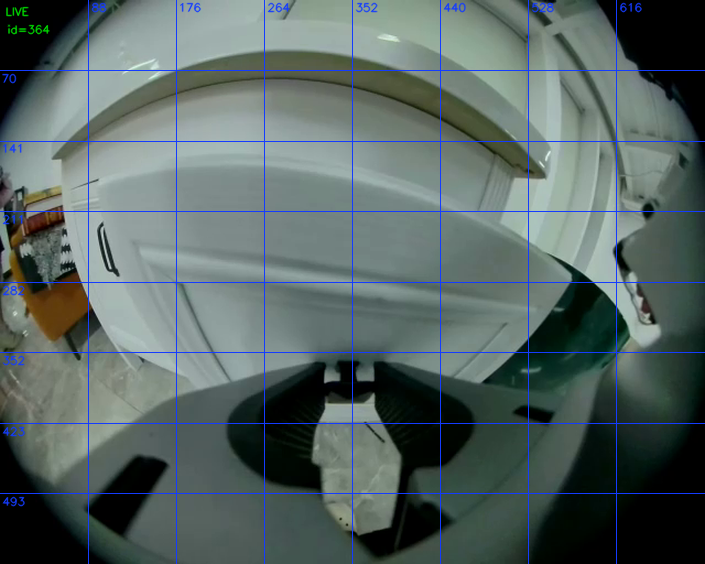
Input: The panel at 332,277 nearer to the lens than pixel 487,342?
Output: Yes.
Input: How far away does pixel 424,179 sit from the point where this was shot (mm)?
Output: 156
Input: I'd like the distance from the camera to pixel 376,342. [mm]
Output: 97
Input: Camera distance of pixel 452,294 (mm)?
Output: 82
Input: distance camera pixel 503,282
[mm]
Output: 83
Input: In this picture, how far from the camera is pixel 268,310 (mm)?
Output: 78
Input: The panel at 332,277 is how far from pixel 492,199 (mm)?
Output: 241
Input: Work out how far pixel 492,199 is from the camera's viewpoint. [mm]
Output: 167
